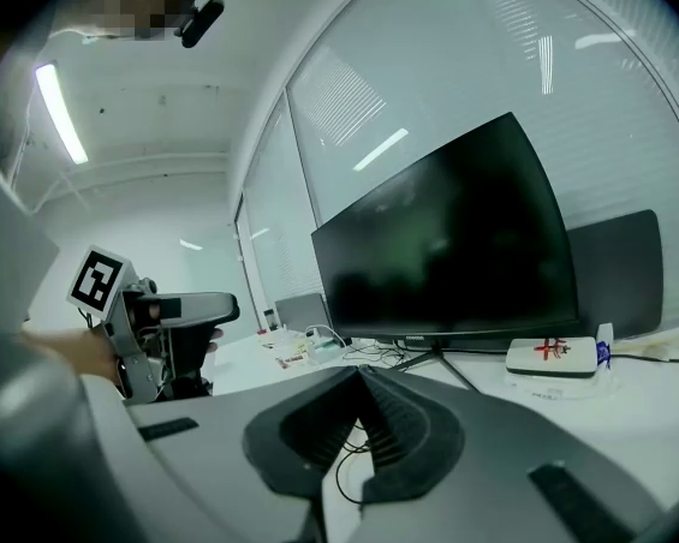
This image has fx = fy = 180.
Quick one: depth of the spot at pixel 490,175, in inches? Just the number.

8.5

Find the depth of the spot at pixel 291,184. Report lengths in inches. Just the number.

40.2

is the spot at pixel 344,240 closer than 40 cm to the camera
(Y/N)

N.

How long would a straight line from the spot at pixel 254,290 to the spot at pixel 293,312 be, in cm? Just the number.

141.2

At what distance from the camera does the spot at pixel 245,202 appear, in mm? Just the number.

1908

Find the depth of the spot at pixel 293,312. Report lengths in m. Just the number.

1.212

